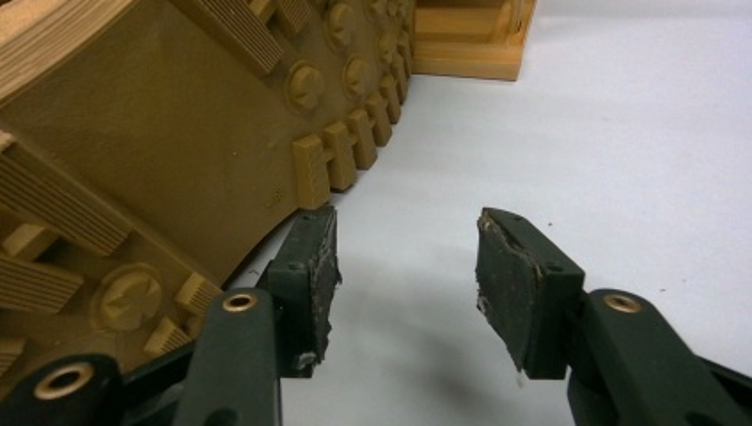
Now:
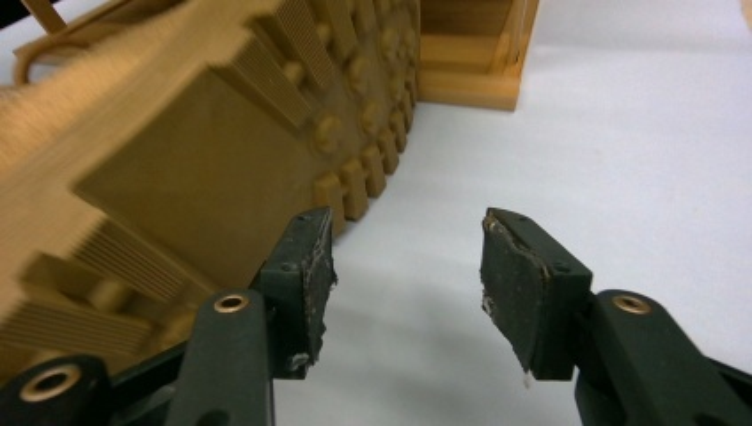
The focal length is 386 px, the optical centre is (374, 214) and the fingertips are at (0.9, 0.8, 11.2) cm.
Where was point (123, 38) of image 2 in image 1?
out of view
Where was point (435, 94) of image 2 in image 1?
[432, 66]
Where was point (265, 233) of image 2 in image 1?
[236, 195]
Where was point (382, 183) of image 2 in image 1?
[372, 155]
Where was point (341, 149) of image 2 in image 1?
[322, 107]
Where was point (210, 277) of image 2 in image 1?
[170, 239]
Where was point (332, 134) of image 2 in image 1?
[311, 87]
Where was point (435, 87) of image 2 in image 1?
[432, 58]
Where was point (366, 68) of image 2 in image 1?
[348, 15]
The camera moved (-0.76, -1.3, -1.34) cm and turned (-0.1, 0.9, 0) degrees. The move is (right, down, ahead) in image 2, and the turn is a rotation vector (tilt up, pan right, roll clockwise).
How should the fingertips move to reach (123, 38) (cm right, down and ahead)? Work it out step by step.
Same point in image 1: out of view, so can't triangulate
Depth by eye ≈ 12.0 cm
Right of the camera = (x - centre x) · depth / focal length = (123 - 374) · 12.0 / 386 = -7.8 cm
Down from the camera = (y - centre y) · depth / focal length = (38 - 214) · 12.0 / 386 = -5.5 cm
From the fingertips = (right, down, depth) - fingertips = (-7.8, -5.5, 12.0) - (0.9, 0.8, 11.2) = (-8.7, -6.3, 0.8) cm
Between the fingers? no
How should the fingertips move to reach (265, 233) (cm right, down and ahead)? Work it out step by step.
Same point in image 1: (236, 195)
Lens distortion: small
Corrected for the turn = (236, 195) rotated by (0.1, -0.9, 0) degrees = (229, 194)
Disparity in y = 194 - 233 = -39 px
Pixels from centre = 194 - 214 = -20 px
Depth = (focal length · move down - pixels from centre · move ahead) / disparity = (386 · (-1.3) - (-20) · (-1.34)) / (-39) = (-501.8 - 26.8) / (-39) = -528.6 / (-39) = 13.6 cm
Right of the camera = (x - centre x) · depth / focal length = (265 - 374) · 13.6 / 386 = -3.8 cm
Down from the camera = (y - centre y) · depth / focal length = (233 - 214) · 13.6 / 386 = 0.7 cm
From the fingertips = (right, down, depth) - fingertips = (-3.8, 0.7, 13.6) - (0.9, 0.8, 11.2) = (-4.7, -0.1, 2.4) cm
Between the fingers? no
